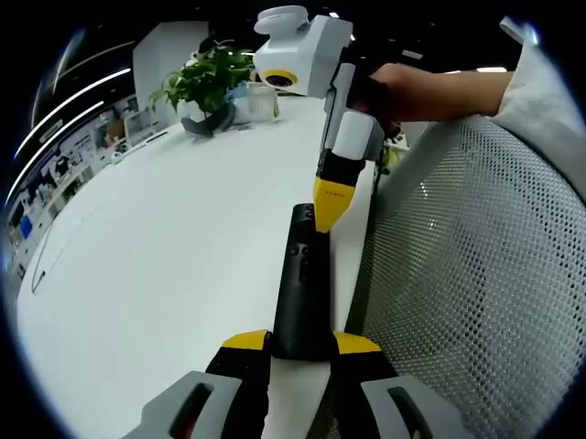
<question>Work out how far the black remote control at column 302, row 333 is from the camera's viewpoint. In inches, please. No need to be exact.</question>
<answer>The depth is 4 inches.</answer>
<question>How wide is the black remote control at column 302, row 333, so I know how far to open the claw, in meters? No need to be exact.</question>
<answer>Probably around 0.04 meters.</answer>
